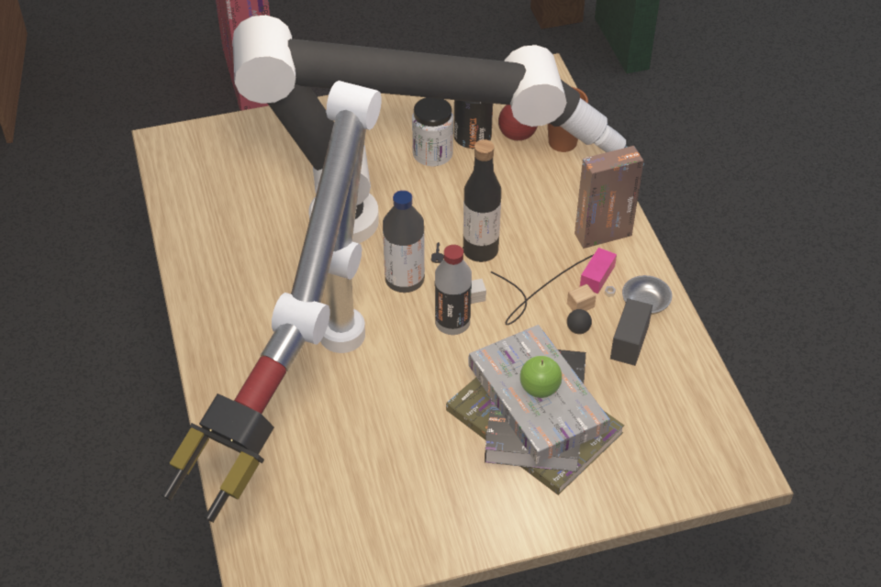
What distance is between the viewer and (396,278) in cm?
219.4

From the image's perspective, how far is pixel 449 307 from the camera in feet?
6.925

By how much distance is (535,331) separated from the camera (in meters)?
2.056

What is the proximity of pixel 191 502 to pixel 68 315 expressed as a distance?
23.15 inches

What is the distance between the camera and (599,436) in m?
2.009

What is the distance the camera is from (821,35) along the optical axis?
12.131 ft

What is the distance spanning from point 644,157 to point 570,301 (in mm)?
1279

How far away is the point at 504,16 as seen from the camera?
3.747 m

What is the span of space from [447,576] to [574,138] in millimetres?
881

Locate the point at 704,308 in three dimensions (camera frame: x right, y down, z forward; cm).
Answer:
(58.8, 3.4, 305.7)

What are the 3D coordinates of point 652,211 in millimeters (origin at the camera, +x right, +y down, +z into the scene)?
(504, -195, 3257)

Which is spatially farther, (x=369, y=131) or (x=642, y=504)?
(x=369, y=131)

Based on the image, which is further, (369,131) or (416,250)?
(369,131)

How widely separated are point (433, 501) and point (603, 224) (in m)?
0.577

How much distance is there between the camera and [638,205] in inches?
92.51

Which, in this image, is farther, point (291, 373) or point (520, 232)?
point (520, 232)

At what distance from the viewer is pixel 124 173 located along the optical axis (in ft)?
10.949

